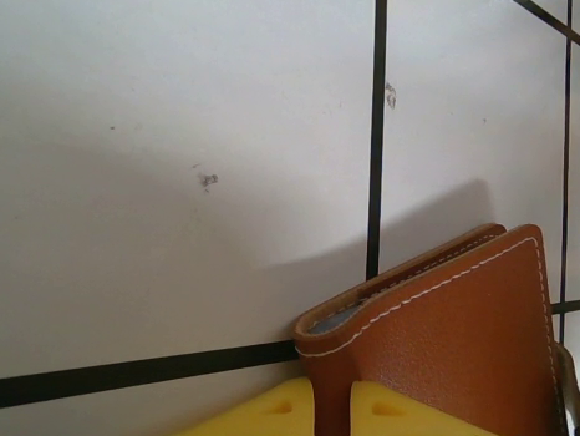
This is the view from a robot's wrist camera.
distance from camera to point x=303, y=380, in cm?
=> 9.0cm
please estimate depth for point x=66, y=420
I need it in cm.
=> 7.2cm
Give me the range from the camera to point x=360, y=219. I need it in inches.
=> 4.2in
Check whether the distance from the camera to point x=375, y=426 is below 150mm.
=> Yes
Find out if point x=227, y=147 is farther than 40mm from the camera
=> Yes
